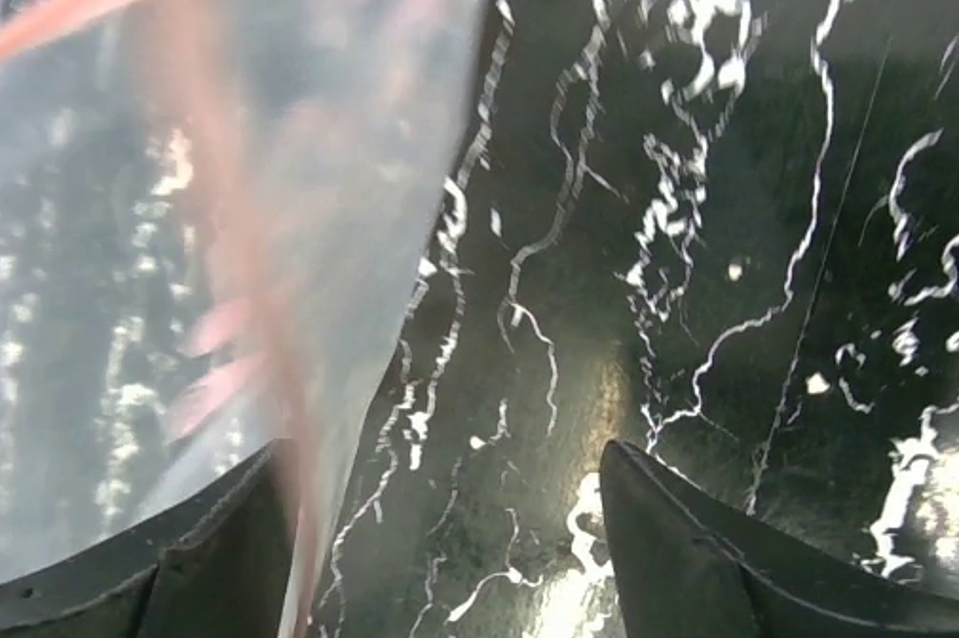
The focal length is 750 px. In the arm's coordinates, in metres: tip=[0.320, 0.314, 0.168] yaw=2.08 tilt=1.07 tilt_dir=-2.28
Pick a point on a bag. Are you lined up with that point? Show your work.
Bag: at (206, 242)
Where the gripper would land if it went straight down: (672, 446)
Gap right in the picture ≈ -0.255 m
Gap up in the picture ≈ 0.114 m
Picture right, in the arm's axes = (cos(yaw), sin(yaw)) = (cos(2.08), sin(2.08)) = (-0.487, 0.873)
Picture up, in the arm's axes = (-sin(yaw), cos(yaw)) = (-0.873, -0.487)
Move = gap right * picture right + gap up * picture up = -0.255 * (-0.487, 0.873) + 0.114 * (-0.873, -0.487) = (0.025, -0.278) m
New position = tip + move = (0.320, 0.314) + (0.025, -0.278) = (0.345, 0.036) m
Distance to move = sqrt(0.025^2 + (-0.278)^2) = 0.279 m
Lined up (within 0.02 m)? 0.279 >= 0.02, so no
